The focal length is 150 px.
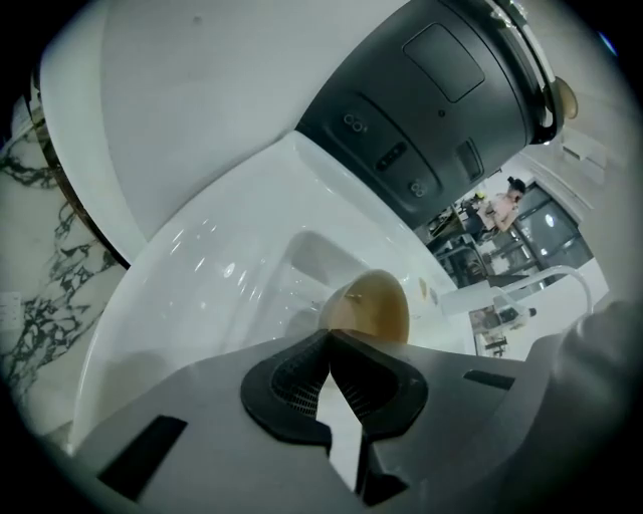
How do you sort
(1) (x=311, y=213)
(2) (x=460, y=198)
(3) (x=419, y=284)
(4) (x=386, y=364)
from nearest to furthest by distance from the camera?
(4) (x=386, y=364) < (1) (x=311, y=213) < (3) (x=419, y=284) < (2) (x=460, y=198)

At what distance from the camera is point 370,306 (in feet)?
0.49

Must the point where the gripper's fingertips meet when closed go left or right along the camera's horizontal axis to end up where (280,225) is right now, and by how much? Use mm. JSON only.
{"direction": "left", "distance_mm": 43}

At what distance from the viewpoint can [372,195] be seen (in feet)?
0.68

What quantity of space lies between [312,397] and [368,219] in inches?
7.65

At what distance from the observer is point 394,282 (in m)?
0.14

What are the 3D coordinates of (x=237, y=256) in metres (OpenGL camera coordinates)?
(-0.054, 0.000, -0.087)

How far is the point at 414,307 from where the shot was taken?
0.786 feet

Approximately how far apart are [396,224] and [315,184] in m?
0.14

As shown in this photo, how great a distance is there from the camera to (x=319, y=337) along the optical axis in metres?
0.09

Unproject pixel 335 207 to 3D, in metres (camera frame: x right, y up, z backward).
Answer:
(0.011, 0.055, -0.166)

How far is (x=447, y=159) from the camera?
270mm

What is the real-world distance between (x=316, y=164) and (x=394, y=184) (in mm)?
276

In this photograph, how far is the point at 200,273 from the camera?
2.70 inches

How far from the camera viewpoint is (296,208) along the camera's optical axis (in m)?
0.13

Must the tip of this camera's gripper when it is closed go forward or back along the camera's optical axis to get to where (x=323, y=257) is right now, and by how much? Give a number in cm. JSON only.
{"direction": "forward", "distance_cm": 4.2}

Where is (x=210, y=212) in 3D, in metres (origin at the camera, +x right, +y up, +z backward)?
(-0.070, 0.027, -0.078)

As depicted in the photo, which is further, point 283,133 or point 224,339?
point 283,133

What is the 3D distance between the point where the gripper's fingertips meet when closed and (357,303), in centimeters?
4.6

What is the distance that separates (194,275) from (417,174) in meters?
0.45

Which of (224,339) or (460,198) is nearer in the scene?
(224,339)

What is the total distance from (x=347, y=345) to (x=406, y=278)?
0.18 m

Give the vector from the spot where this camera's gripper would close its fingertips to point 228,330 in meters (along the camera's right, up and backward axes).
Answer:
(-0.062, 0.012, 0.038)

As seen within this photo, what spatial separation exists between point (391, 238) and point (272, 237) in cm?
17.6

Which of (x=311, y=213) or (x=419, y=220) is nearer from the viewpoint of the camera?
(x=311, y=213)

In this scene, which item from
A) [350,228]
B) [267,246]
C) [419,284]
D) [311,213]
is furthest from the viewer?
[419,284]

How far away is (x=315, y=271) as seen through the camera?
0.15 metres
